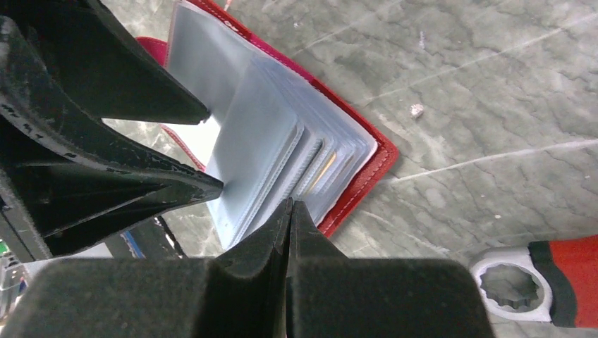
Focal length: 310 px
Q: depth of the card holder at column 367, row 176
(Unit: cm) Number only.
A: 14.5
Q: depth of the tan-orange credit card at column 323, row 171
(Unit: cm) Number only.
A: 14.0
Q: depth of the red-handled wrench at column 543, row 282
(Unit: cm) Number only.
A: 11.5
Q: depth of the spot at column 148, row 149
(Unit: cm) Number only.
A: 12.6
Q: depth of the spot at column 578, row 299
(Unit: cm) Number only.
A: 10.8
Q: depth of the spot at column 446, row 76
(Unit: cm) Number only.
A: 12.5
